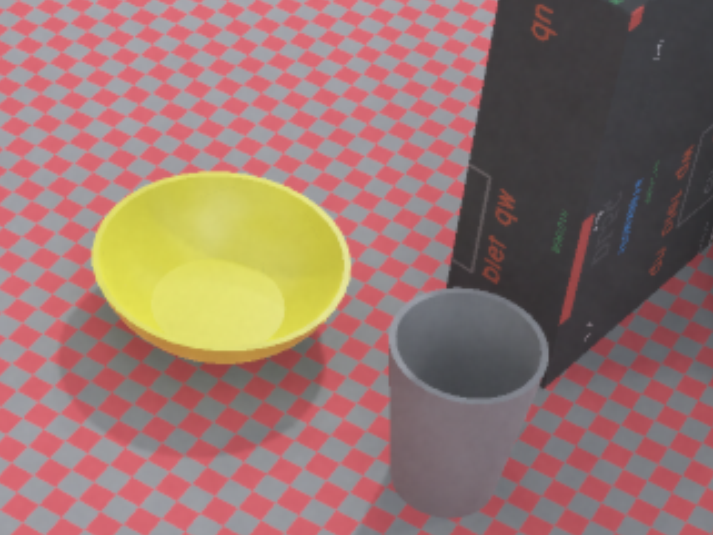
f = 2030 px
The distance from the camera to the bowl at (221, 265) is 983 millimeters.
Looking through the camera, the box at (631, 81) is about 838 millimeters away.
From the viewpoint of this photo, the cup at (463, 360) is 893 millimeters away.
Of the pair pixel (181, 180) and pixel (594, 9), the one farther out is pixel (181, 180).
The distance from the camera to pixel (618, 83) is 827 millimeters.
